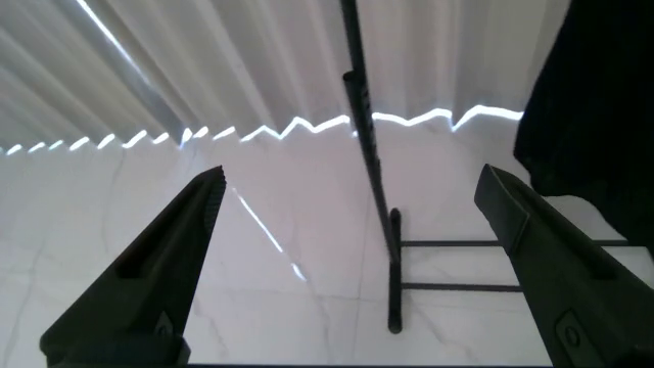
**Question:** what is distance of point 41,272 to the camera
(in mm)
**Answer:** I'd say 1381 millimetres.

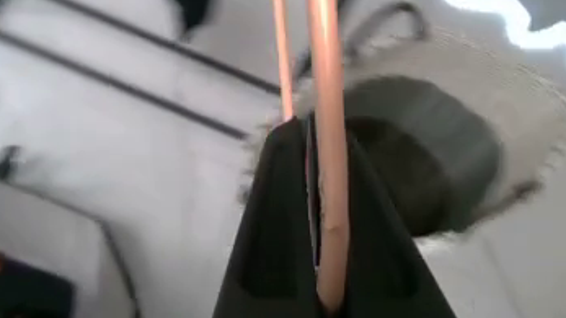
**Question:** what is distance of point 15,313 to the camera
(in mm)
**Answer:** I'd say 745 millimetres.

